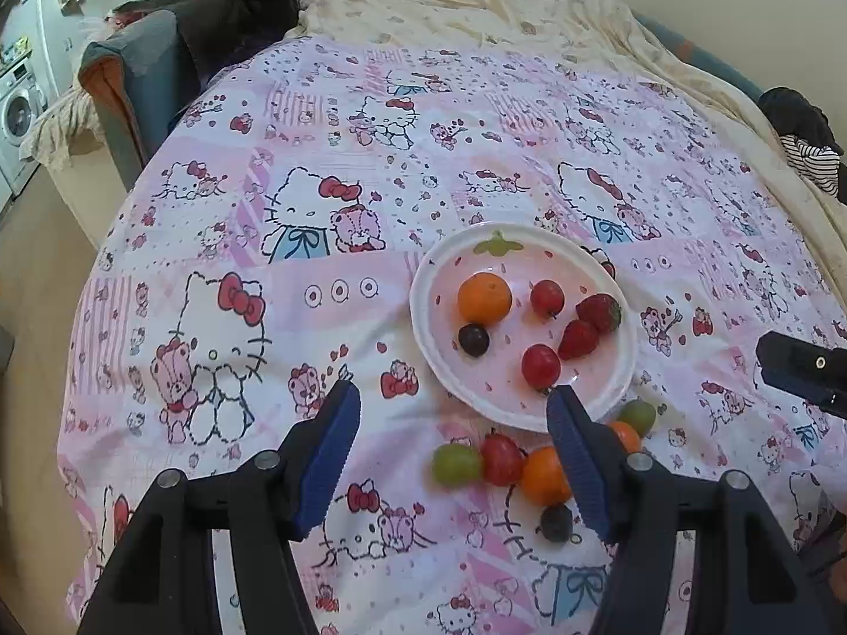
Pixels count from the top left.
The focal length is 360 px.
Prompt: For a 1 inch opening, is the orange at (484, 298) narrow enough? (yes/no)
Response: no

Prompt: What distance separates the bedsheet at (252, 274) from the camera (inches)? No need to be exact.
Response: 10 inches

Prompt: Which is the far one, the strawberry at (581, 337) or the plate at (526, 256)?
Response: the plate

